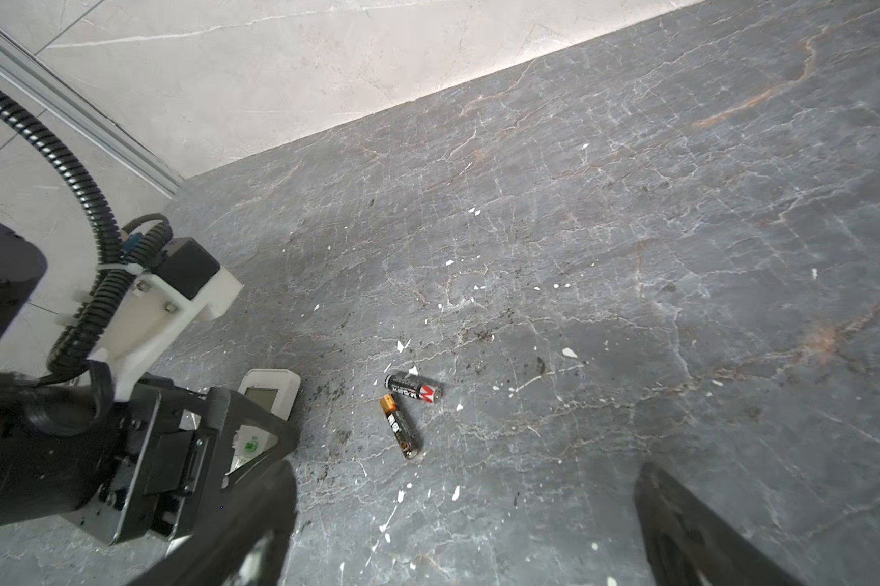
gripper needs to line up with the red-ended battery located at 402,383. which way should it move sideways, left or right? left
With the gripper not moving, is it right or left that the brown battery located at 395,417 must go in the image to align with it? right
